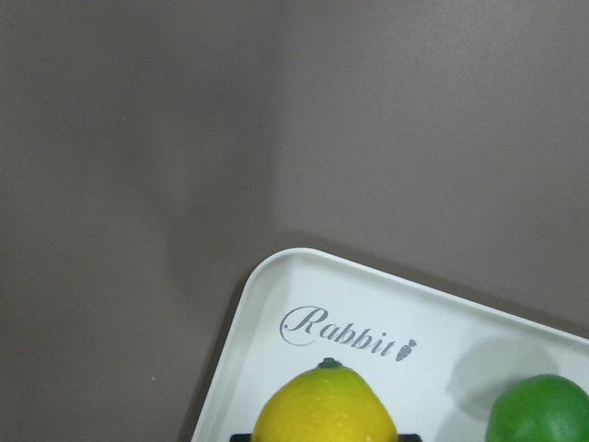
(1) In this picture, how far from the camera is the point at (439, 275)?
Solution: The depth is 27.6 cm.
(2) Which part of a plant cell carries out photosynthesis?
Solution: The chloroplast
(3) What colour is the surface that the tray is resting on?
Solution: Greyish brown
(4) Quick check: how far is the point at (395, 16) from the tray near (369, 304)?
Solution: 17.7 cm or so.
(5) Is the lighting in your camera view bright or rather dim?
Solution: Rather dim
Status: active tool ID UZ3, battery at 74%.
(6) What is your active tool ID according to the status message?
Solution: Your active tool ID is UZ3.
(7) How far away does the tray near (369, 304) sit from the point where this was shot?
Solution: About 27.2 cm from the camera.
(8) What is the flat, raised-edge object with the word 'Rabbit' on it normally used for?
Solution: Holding or carrying items
